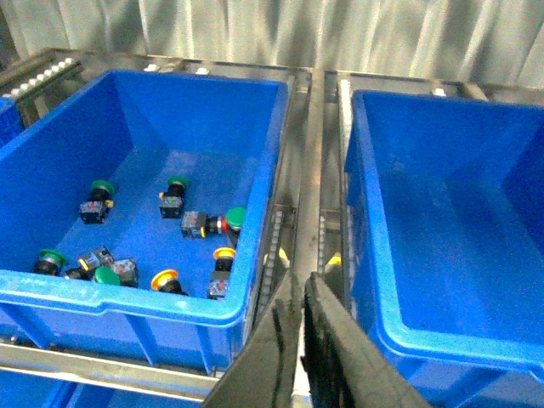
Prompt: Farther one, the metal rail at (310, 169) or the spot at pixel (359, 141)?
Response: The metal rail at (310, 169)

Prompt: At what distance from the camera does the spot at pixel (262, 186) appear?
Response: ~411 mm

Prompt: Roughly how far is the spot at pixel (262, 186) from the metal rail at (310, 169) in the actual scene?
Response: ~233 mm

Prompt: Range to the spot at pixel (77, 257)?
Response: ~520 mm

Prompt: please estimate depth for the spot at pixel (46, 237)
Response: ~516 mm

